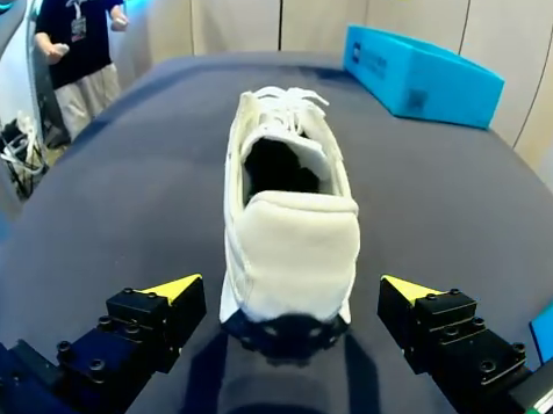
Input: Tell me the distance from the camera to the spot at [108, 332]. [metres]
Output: about 0.061 m
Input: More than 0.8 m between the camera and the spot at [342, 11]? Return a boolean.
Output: true
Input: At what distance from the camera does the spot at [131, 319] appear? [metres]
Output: about 0.069 m
